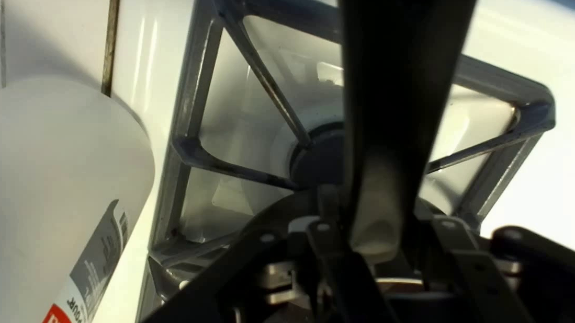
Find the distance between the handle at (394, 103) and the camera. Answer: ~10.1cm
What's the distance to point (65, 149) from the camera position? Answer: ~20.2cm
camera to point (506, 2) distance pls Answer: ~24.1cm
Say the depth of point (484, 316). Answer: ~7.7cm
